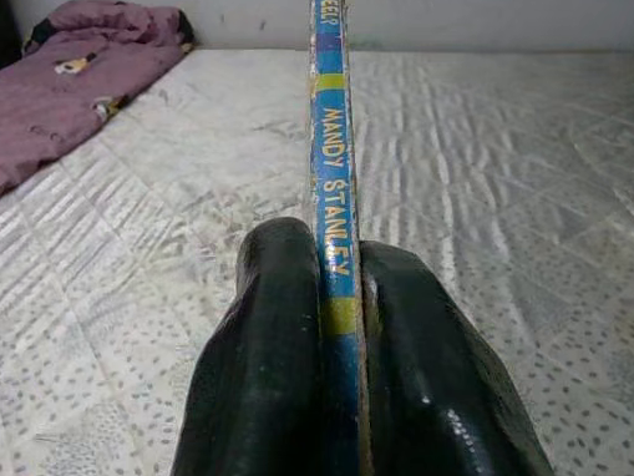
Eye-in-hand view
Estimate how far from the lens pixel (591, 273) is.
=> 0.654 m
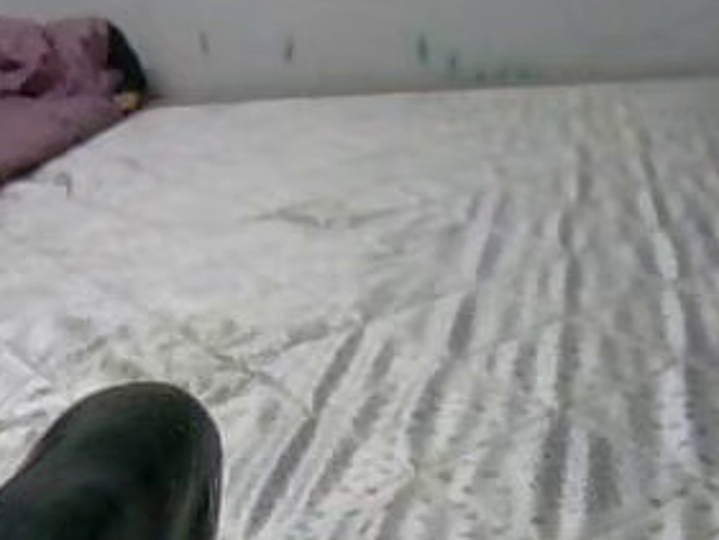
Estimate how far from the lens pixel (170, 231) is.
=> 0.966 m
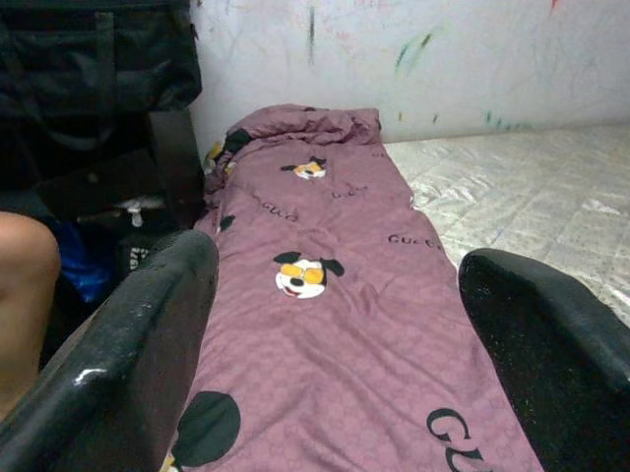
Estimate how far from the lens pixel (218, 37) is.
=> 1.159 m
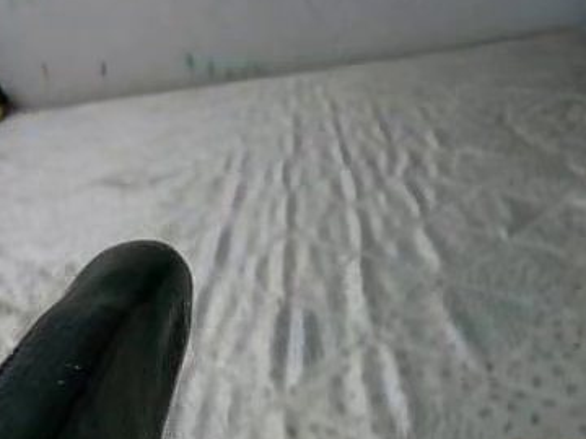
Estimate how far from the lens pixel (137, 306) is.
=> 0.083 m
